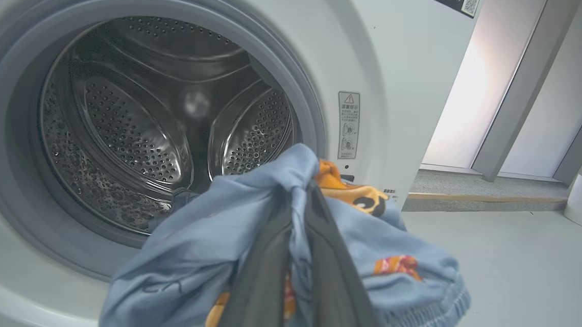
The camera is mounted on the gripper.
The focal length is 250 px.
* **the surface at (225, 126) vs the surface at (459, 45) nearer:** The surface at (459, 45)
* **camera depth of the surface at (98, 231):** 35 cm
* **farther object (the surface at (317, 14) | the surface at (116, 40)):** The surface at (116, 40)
* **the surface at (428, 198) depth estimate:** 132 cm
* **the surface at (436, 189) camera depth:** 136 cm
